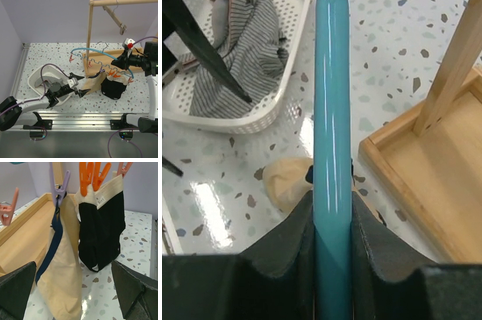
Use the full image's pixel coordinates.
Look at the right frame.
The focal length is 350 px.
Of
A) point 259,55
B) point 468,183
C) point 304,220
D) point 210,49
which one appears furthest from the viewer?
point 259,55

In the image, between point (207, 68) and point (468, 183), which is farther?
point (468, 183)

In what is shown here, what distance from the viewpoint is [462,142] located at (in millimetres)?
533

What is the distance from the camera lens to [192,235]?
50.8cm

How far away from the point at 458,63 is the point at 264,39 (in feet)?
1.062

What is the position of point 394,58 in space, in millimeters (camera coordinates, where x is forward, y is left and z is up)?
(601, -129, 179)

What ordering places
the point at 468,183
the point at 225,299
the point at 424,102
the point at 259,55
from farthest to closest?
the point at 259,55, the point at 468,183, the point at 424,102, the point at 225,299

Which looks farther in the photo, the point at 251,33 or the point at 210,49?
the point at 251,33

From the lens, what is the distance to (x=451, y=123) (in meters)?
0.545

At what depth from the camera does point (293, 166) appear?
498mm

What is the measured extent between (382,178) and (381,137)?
58mm

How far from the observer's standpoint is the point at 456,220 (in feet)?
1.610

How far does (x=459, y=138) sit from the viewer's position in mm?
535

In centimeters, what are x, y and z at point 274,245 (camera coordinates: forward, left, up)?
(8.7, 1.2, -2.1)

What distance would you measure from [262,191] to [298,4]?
0.366 metres

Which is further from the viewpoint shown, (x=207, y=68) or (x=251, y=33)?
(x=251, y=33)

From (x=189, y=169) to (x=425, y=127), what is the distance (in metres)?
0.368

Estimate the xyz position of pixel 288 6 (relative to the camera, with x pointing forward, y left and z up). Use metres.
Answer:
(0.647, 0.062, 0.289)

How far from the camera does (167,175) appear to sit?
0.544 meters

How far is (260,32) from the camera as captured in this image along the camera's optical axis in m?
0.569

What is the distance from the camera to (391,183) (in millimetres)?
473

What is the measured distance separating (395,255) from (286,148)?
0.479m

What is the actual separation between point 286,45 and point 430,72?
0.258 meters
